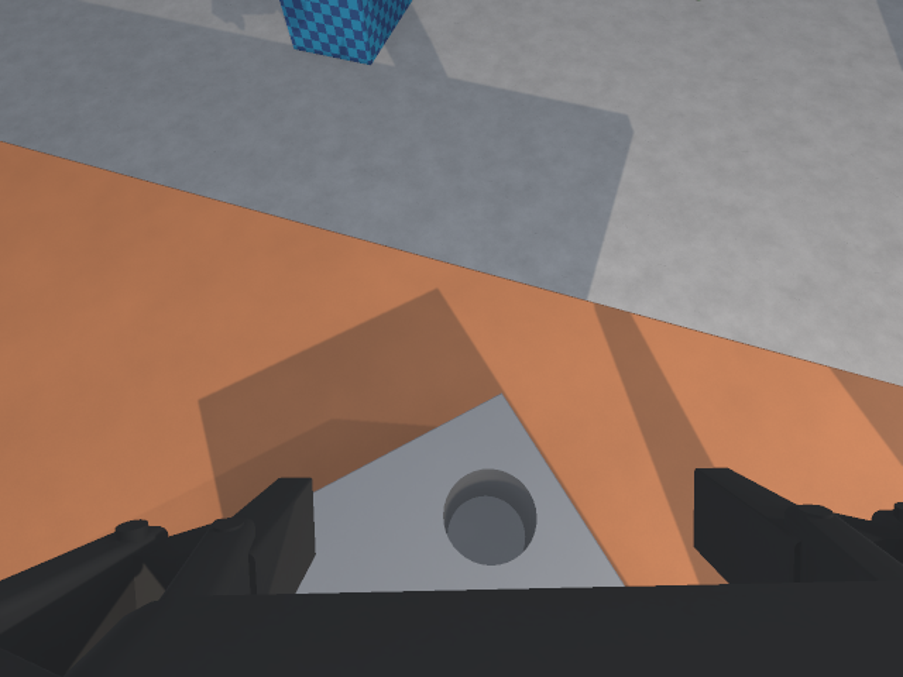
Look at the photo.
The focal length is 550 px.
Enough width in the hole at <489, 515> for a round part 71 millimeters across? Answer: No.
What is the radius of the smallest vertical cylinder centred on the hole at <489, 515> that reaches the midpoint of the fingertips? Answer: About 14 millimeters.
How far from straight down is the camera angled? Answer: About 28°.
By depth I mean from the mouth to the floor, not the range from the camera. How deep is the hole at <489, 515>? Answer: About 45 millimeters.
